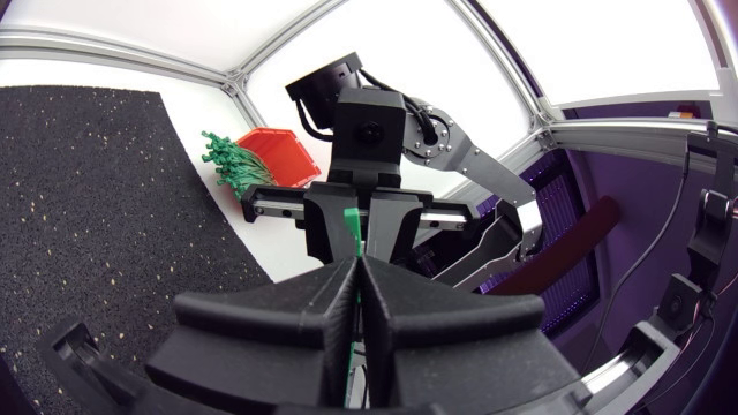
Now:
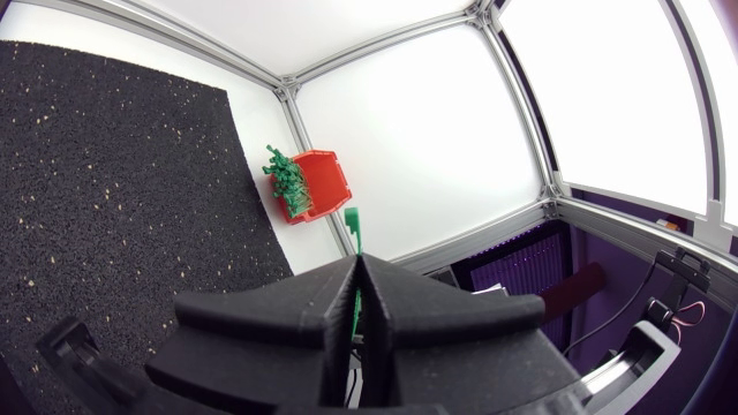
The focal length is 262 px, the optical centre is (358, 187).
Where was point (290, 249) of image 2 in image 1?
[252, 242]
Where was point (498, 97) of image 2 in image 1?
[457, 33]
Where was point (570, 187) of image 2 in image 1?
[560, 109]
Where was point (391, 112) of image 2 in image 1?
hidden
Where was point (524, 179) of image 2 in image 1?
[511, 115]
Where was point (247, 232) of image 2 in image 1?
[193, 228]
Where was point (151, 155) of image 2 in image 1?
[76, 163]
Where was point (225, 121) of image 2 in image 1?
[159, 121]
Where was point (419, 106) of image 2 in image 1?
[373, 63]
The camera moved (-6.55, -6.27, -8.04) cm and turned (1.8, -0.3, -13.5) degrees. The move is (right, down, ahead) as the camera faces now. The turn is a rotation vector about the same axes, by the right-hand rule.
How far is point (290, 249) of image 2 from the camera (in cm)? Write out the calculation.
Same point in image 1: (252, 242)
Lens distortion: small
Without the rotation = (252, 242) rotated by (-1.8, 0.3, 13.5) degrees = (242, 224)
Shift in x = 242 − 290 = -48 px
Pixels from centre = 242 − 358 = -116 px
Depth = (focal length × move right − pixels from centre × move ahead) ÷ shift = (262 × (-6.55) − (-116) × (-8.04)) ÷ (-48) = (-1716.1 − 932.64) ÷ (-48) = -2648.74 ÷ (-48) = 55.2 cm
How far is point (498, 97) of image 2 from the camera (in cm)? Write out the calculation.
Same point in image 1: (457, 33)
Lens distortion: too large to triangulate
Depth by eye ≈ 75.7 cm
